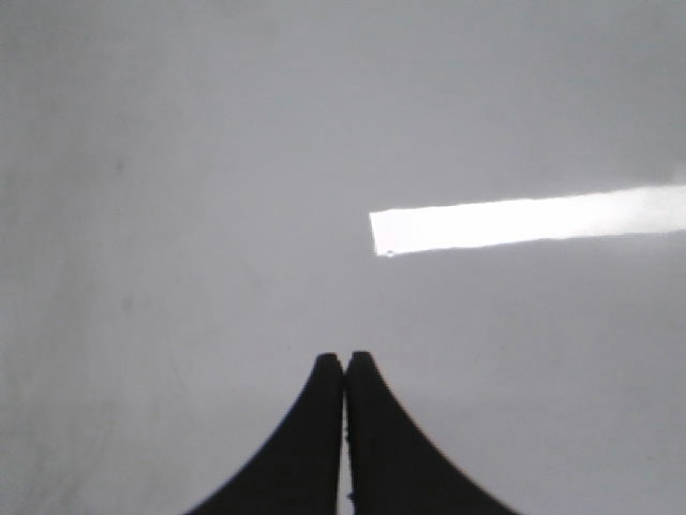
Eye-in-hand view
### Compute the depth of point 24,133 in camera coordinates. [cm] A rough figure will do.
31

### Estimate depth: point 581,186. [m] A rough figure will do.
0.22

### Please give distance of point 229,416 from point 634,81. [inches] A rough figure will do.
9

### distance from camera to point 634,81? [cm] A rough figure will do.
24

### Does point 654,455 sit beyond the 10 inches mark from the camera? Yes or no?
no

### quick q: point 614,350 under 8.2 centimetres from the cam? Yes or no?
no

